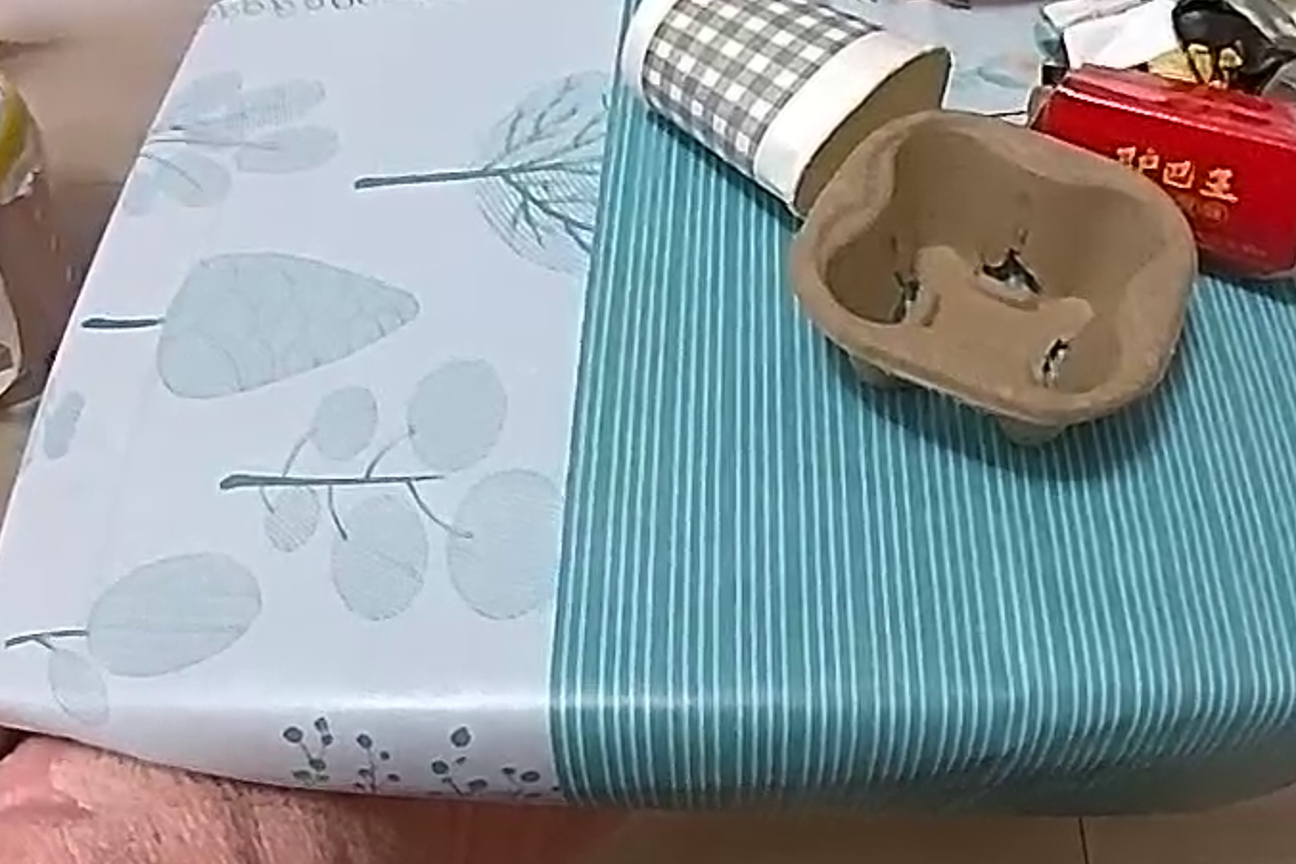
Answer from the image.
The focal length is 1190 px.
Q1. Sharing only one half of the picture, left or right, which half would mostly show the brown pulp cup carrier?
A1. right

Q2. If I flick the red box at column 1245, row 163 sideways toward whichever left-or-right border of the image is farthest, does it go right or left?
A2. left

